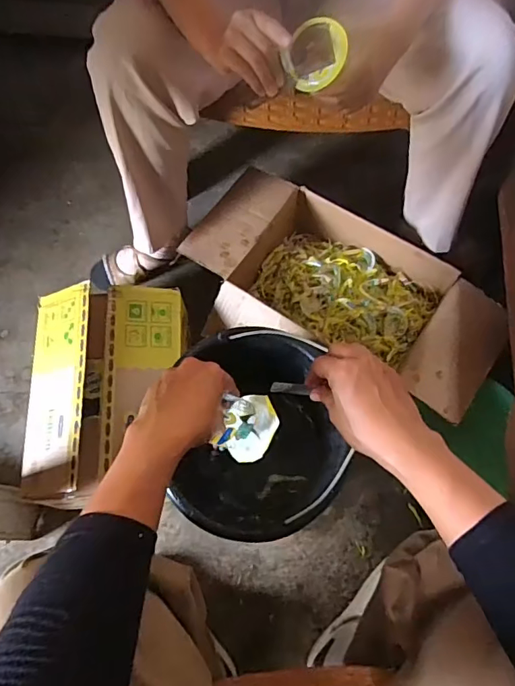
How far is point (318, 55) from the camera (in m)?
0.513
